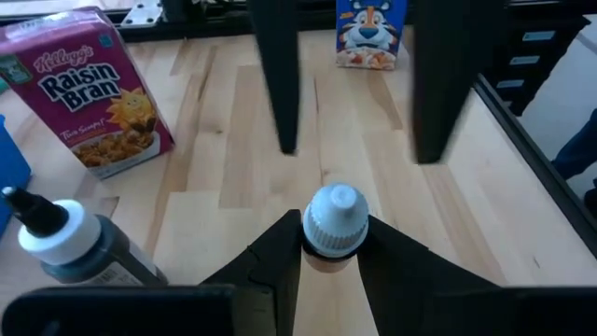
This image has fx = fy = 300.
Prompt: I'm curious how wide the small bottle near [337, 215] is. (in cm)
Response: 1.9

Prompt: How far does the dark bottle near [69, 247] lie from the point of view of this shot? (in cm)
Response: 13.3

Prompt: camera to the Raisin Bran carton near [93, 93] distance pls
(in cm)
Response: 22.4

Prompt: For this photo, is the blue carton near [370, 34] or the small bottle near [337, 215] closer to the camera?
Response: small bottle

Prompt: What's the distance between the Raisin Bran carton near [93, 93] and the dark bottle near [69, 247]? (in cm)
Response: 13.9

